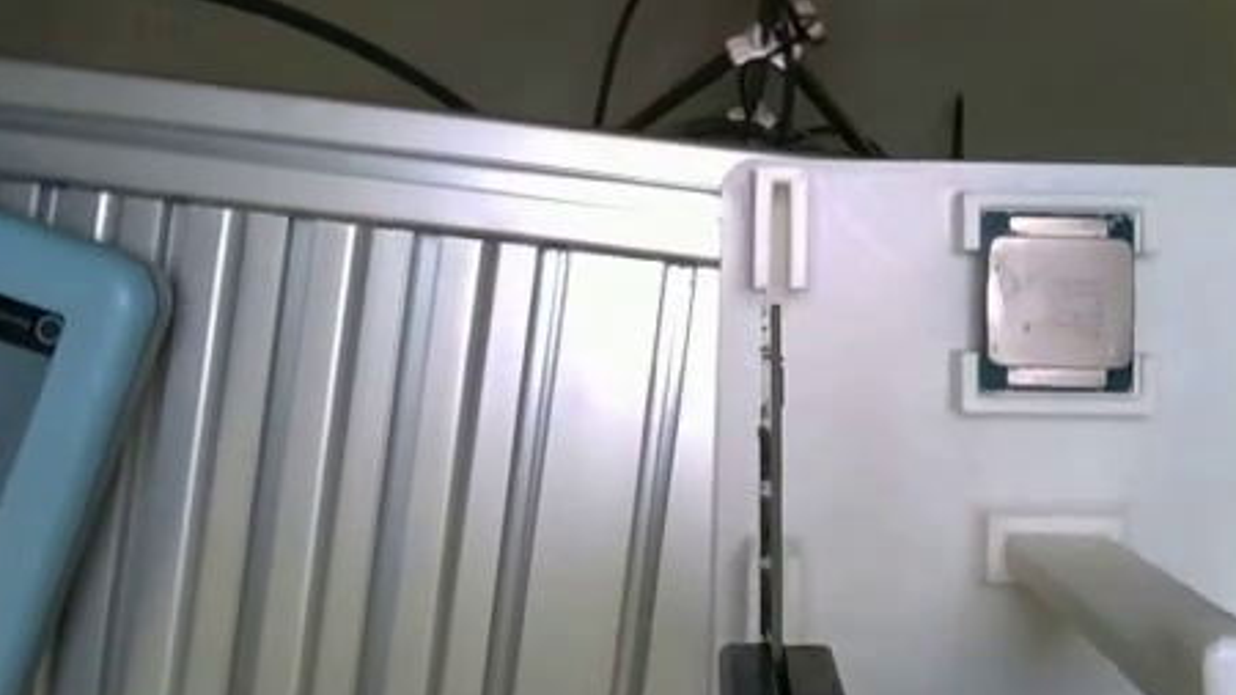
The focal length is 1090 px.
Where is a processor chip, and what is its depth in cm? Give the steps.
Pixel: (1058, 267)
Endpoints: (1057, 215), (1057, 388)
Size in the image = 388 - 215 = 173 px
Actual size ≈ 5.1 cm
Depth = focal length * actual size / size in the image = 1090 * 5.1 / 173 = 32.1 cm
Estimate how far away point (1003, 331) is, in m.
0.314
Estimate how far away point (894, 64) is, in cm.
120.2
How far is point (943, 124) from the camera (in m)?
1.194
